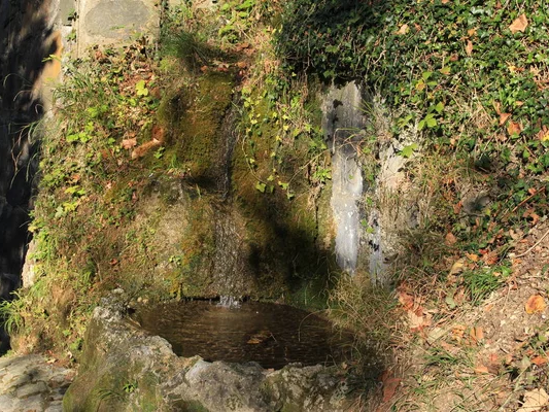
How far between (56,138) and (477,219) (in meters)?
4.36

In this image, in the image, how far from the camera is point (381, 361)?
462 cm

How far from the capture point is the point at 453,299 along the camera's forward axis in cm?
483

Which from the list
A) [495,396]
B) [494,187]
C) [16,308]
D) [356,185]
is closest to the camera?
[495,396]

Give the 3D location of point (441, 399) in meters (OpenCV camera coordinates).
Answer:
(0.94, 1.09, 4.25)

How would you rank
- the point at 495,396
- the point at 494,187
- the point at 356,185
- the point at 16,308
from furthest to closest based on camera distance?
the point at 16,308 → the point at 356,185 → the point at 494,187 → the point at 495,396

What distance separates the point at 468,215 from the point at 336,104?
1692 millimetres

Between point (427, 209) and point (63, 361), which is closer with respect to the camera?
point (427, 209)

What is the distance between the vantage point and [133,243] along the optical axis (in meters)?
6.68

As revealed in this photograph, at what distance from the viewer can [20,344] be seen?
22.9 feet

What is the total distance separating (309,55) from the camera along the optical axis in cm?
628

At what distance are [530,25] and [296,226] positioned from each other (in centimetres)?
253

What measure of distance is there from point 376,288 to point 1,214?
4.87 m

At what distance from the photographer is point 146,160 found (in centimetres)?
704

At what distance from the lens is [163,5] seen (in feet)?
25.8

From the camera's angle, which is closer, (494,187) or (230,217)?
(494,187)

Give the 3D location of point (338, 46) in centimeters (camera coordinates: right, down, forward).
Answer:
(51, -127, 600)

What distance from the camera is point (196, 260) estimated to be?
21.6 ft

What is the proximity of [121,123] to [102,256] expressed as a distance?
56.1 inches

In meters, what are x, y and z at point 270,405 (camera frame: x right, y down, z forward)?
(-0.02, 1.16, 4.36)

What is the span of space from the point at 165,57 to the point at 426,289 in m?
3.85

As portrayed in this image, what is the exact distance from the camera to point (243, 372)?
4.49 meters

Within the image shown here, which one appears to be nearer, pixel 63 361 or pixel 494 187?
pixel 494 187
